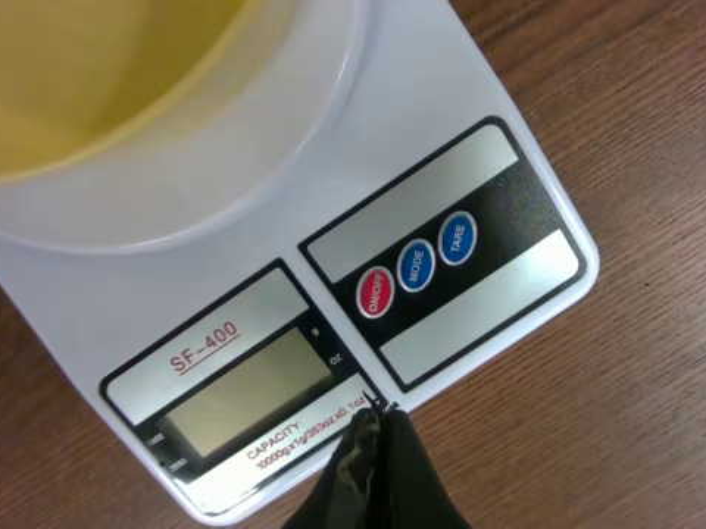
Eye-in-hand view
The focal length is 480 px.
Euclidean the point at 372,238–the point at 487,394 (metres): 0.07
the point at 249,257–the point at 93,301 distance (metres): 0.05
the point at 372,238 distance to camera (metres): 0.14
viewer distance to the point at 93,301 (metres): 0.14
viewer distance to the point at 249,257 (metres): 0.14
